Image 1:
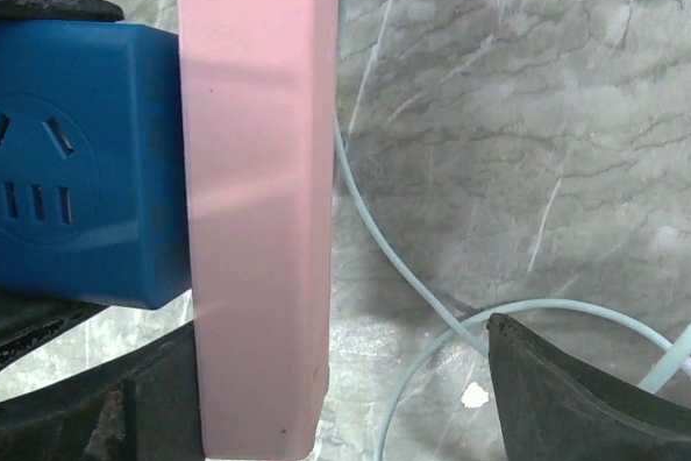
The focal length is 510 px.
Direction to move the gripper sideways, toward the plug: left.
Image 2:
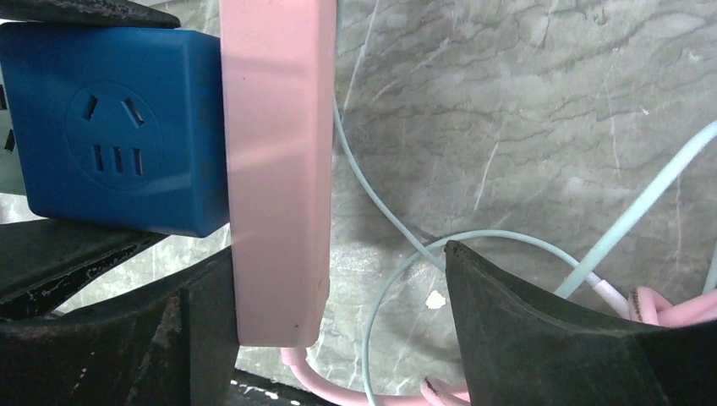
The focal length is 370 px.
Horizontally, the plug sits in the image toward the left.
